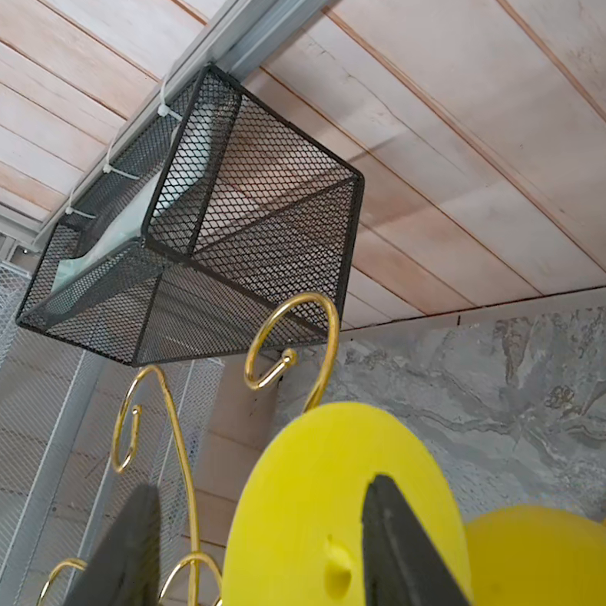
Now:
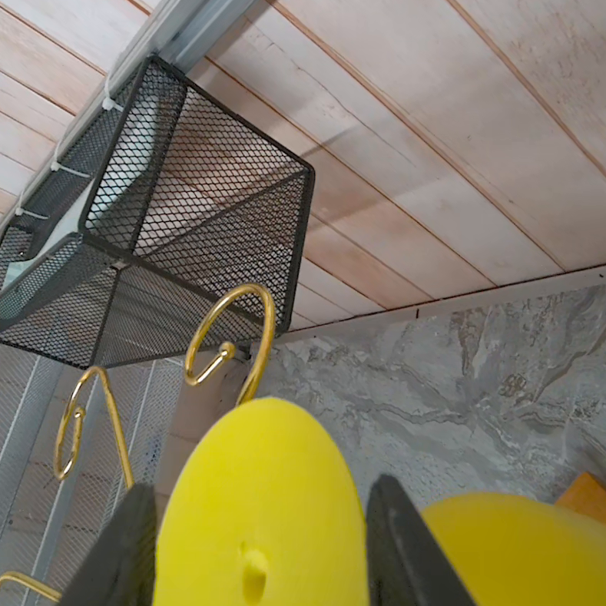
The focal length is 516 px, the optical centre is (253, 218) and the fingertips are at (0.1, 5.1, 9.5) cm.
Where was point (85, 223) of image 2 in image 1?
[148, 228]
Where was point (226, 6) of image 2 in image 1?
[285, 19]
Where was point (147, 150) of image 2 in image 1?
[204, 158]
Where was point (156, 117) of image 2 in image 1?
[212, 125]
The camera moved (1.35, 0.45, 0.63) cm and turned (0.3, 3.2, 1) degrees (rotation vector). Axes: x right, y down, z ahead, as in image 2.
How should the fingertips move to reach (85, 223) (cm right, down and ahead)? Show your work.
Same point in image 1: (148, 228)
Lens distortion: small
Without the rotation = (148, 228) rotated by (-0.3, -3.2, -1) degrees = (118, 233)
Disparity in x = 118 - 85 = 33 px
Pixels from centre = 118 - 253 = -135 px
Depth = (focal length * move right - pixels from centre * move ahead) / disparity = (516 * 1.35 - (-135) * 0.63) / 33 = (696.6 - (-85.05)) / 33 = 781.65 / 33 = 23.7 cm
Right of the camera = (x - centre x) * depth / focal length = (85 - 253) * 23.7 / 516 = -7.7 cm
Down from the camera = (y - centre y) * depth / focal length = (223 - 218) * 23.7 / 516 = 0.2 cm
From the fingertips = (right, down, depth) - fingertips = (-7.7, 0.2, 23.7) - (0.1, 5.1, 9.5) = (-7.8, -4.9, 14.2) cm
Between the fingers? no
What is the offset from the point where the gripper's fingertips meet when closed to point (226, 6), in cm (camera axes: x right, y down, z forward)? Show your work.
Same point in image 1: (285, 19)
Lens distortion: small
Without the rotation = (285, 19) rotated by (-0.3, -3.2, -1) degrees = (253, 22)
Disparity in x = 253 - 226 = 27 px
Pixels from centre = 253 - 253 = 0 px
Depth = (focal length * move right - pixels from centre * move ahead) / disparity = (516 * 1.35 - 0 * 0.63) / 27 = (696.6 - 0) / 27 = 696.6 / 27 = 25.8 cm
Right of the camera ~ -1.3 cm
Down from the camera ~ -9.9 cm
From the fingertips = (right, down, depth) - fingertips = (-1.3, -9.9, 25.8) - (0.1, 5.1, 9.5) = (-1.4, -15.0, 16.3) cm
Between the fingers? no
